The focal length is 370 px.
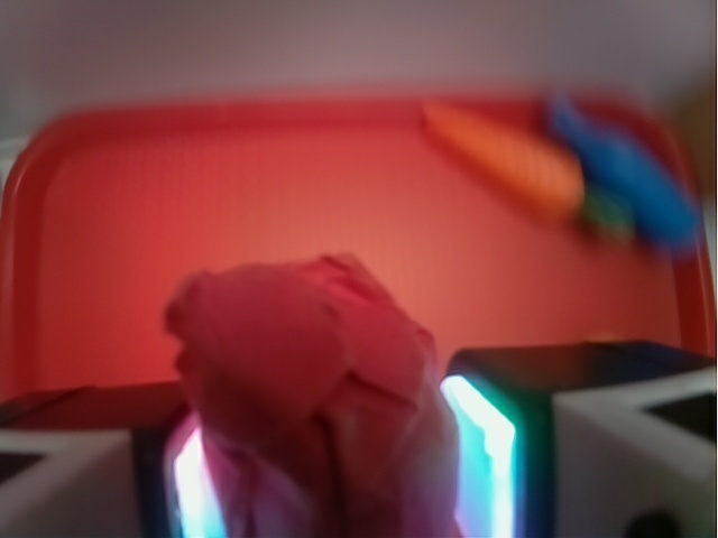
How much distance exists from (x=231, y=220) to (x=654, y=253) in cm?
25.4

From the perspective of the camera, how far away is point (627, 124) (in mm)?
209

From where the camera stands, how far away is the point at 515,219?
0.214 m

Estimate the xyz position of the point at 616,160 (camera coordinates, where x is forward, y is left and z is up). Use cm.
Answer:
(19.4, -15.3, 6.3)

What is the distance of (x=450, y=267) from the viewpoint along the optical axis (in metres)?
0.210

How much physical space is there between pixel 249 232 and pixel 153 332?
3.07 inches

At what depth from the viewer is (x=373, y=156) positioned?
217 mm

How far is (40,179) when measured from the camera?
212 millimetres

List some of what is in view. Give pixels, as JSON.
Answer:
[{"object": "red paper", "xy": [309, 387]}]

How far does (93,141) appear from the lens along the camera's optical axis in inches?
8.52

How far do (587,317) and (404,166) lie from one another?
0.138m

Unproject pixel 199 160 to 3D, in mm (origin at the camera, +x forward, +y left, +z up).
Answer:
(216, 84, 67)

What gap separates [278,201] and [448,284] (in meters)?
0.108

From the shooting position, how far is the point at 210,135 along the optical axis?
217 mm

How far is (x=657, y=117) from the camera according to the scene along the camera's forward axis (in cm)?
20.7
